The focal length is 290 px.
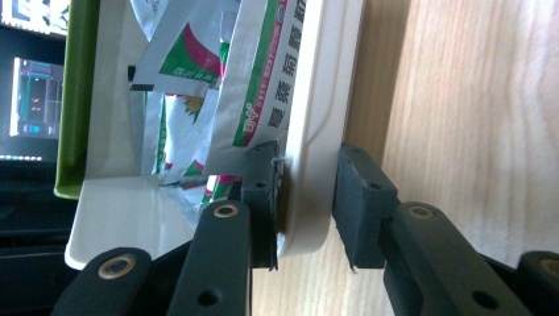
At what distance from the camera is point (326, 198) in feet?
0.312

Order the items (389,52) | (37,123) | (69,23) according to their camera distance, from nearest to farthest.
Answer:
(389,52)
(69,23)
(37,123)

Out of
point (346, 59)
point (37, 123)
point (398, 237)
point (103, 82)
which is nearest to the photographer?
point (398, 237)

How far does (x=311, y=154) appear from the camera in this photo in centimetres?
9.2

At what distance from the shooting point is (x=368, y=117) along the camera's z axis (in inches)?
5.38

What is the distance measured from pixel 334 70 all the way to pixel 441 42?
49 mm

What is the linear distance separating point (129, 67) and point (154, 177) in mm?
71

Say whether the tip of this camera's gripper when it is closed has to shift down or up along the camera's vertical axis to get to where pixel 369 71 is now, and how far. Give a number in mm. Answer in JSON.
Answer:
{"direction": "up", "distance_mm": 49}

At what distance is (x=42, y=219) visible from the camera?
1382mm

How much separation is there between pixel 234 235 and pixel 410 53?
10.5 cm

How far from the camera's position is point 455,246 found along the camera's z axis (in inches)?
2.32

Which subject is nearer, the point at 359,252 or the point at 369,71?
the point at 359,252

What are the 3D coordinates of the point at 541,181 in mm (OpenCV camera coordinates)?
(74, 6, 81)

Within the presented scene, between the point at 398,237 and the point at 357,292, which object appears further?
the point at 357,292

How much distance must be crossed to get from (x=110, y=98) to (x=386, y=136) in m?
0.162

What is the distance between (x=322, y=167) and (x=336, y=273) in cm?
8.0

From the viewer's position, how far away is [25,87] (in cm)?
137.7

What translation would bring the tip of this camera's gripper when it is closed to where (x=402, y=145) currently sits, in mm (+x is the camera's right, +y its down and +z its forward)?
(42, -13, 6)

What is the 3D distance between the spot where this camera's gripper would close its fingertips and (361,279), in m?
0.061

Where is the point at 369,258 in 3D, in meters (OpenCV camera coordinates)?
(0.025, 0.028, 0.079)

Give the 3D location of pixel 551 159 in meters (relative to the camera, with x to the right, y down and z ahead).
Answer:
(0.075, 0.000, 0.079)

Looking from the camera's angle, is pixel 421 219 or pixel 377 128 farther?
pixel 377 128

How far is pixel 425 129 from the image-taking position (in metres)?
0.112

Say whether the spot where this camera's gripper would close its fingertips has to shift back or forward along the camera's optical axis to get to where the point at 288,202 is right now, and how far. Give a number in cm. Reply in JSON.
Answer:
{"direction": "back", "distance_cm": 2.1}

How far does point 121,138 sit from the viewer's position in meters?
0.180

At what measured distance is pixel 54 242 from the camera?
4.293ft
